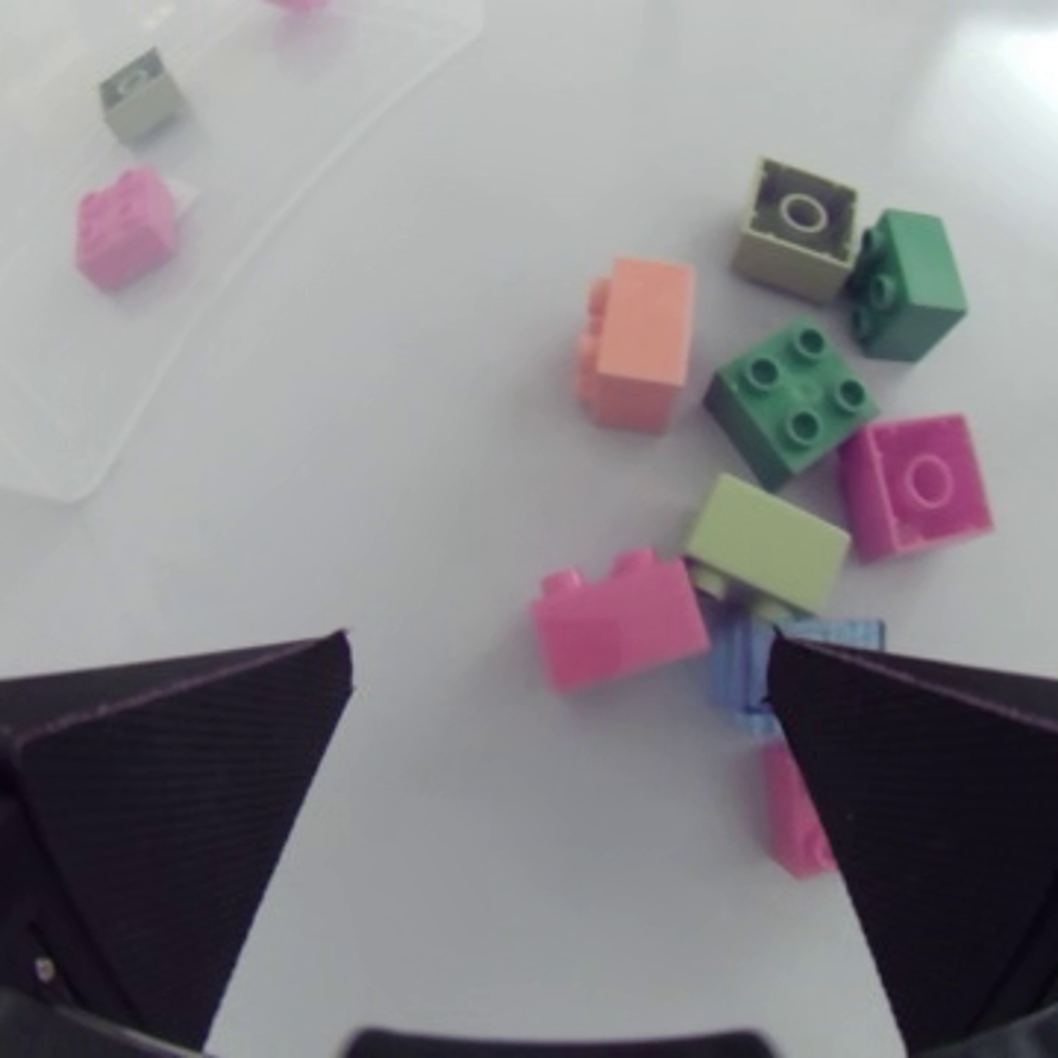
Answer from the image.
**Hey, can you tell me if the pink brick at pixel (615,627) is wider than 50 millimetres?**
No.

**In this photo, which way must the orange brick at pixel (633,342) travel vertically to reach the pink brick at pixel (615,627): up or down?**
Down.

